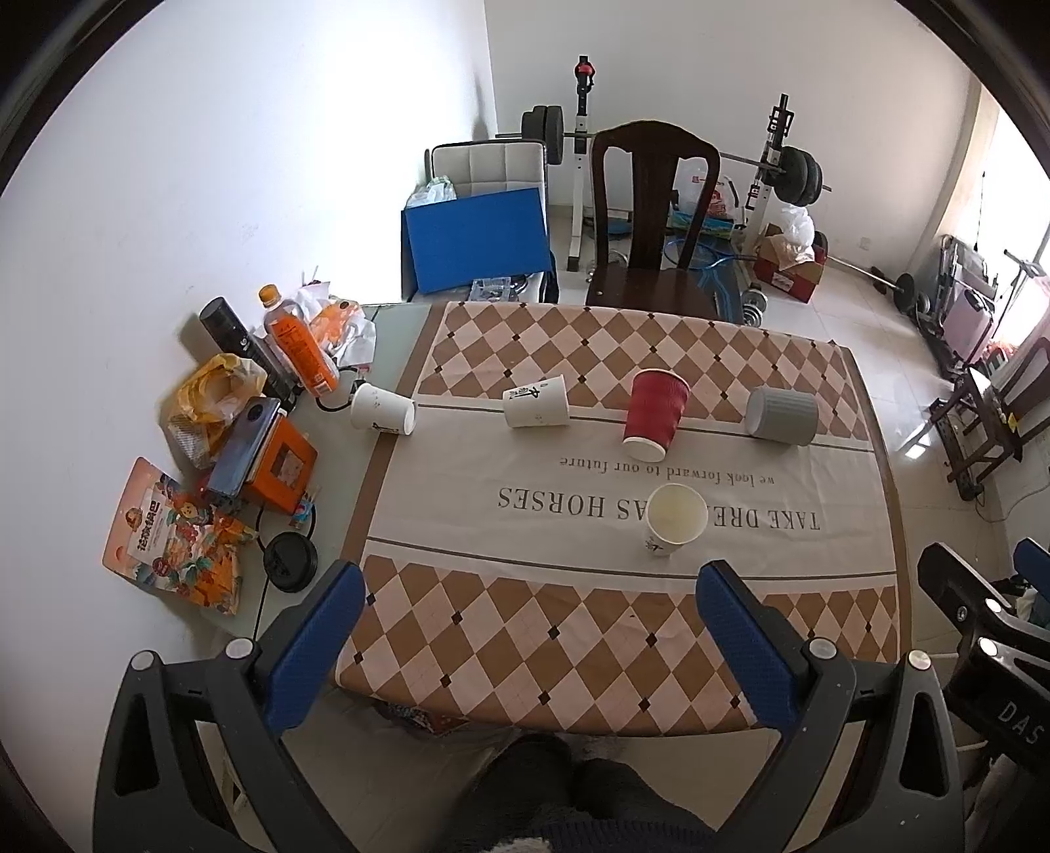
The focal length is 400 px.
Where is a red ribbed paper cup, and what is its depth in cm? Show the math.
Location: (657, 392)
Endpoints: (644, 461), (665, 370)
Span in pixels = √((665 - 644)² + (461 - 370)²) = 93 px
Actual span ≈ 13.2 cm
Depth = focal length · actual span / span in pixels = 400 · 13.2 / 93 = 56.8 cm
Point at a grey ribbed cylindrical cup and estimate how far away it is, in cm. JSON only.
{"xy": [778, 413], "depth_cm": 51.4}
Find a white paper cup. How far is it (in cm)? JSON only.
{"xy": [676, 514], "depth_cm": 45.8}
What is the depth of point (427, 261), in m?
1.164
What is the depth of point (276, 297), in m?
0.492
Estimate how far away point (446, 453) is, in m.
0.596
